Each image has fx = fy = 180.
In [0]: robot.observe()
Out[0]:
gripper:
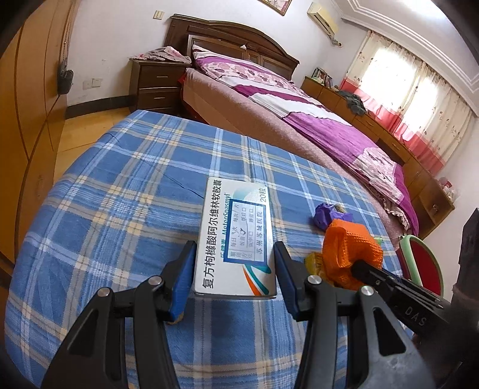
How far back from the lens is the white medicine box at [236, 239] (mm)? It's about 116mm away.
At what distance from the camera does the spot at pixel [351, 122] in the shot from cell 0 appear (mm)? Roughly 2426mm from the viewpoint.
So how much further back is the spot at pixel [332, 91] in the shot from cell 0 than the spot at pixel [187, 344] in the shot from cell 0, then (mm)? The spot at pixel [332, 91] in the shot from cell 0 is farther by 2385mm.
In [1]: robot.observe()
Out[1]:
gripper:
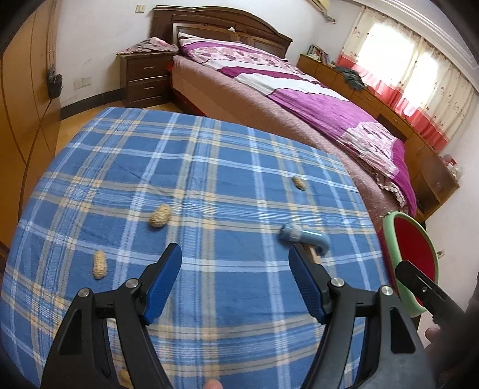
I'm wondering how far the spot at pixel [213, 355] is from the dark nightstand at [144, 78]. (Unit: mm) About 1677mm.
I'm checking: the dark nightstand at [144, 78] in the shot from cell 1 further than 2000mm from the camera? no
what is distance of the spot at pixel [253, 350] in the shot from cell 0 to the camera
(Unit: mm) Its depth is about 107mm.
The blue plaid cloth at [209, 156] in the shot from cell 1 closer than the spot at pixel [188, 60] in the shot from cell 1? yes
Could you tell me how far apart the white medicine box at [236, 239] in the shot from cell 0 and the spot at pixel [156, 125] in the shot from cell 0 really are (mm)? The distance is about 255mm.
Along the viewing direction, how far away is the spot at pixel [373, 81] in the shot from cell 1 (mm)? Approximately 2001mm.
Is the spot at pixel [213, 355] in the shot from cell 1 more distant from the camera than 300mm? no
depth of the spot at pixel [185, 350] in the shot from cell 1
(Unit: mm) The depth is 111mm.
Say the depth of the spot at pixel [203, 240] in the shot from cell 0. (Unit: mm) 111mm.
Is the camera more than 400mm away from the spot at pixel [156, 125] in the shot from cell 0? no
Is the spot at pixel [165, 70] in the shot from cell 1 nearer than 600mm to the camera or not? no
